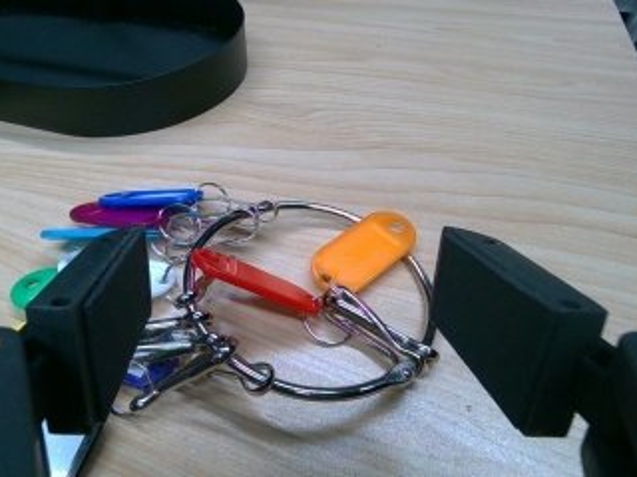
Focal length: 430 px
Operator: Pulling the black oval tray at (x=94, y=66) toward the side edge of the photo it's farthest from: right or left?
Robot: Right.
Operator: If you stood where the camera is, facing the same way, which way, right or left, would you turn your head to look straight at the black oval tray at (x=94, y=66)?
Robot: Left.
